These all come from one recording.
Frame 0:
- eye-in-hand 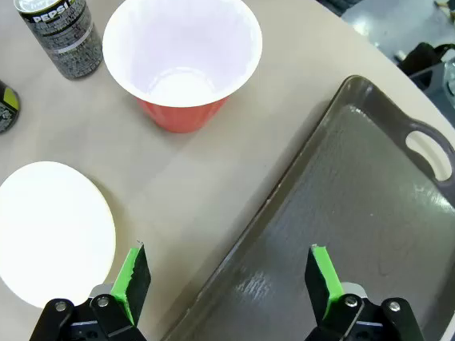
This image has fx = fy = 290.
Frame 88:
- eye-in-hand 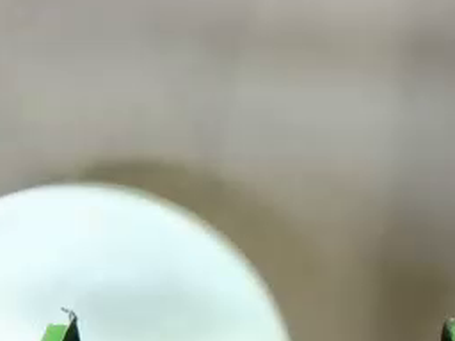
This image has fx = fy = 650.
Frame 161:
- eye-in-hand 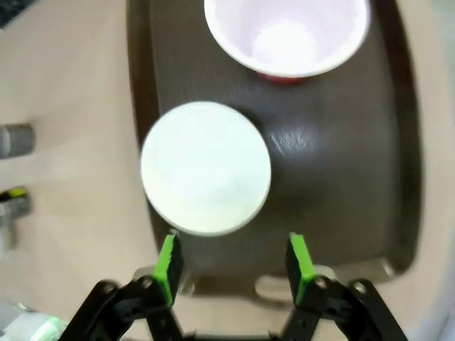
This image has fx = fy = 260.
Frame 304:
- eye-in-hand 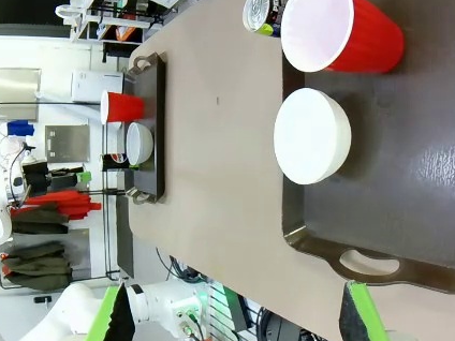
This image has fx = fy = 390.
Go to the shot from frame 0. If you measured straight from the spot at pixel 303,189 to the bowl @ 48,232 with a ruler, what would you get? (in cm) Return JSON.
{"answer_cm": 22.1}
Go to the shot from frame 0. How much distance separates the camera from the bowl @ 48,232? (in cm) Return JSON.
{"answer_cm": 18.4}
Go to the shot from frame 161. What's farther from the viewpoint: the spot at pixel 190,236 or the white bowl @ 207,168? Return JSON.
{"answer": "spot at pixel 190,236"}
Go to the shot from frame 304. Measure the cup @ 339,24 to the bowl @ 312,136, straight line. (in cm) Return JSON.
{"answer_cm": 14.1}
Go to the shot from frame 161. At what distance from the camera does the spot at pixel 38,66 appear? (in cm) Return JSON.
{"answer_cm": 28.7}
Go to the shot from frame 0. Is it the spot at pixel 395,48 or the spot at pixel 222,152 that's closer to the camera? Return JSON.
{"answer": "spot at pixel 222,152"}
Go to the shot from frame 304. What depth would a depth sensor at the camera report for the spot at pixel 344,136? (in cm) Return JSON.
{"answer_cm": 41.2}
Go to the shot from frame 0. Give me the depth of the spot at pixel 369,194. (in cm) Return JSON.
{"answer_cm": 27.3}
